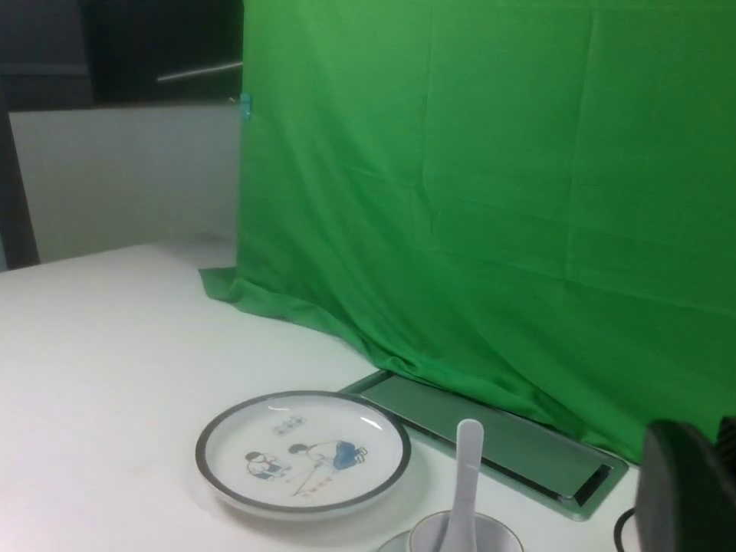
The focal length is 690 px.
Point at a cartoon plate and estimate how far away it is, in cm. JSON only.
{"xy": [302, 453], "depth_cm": 65.0}
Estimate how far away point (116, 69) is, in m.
1.392
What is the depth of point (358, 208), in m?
0.853
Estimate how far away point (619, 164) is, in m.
0.659
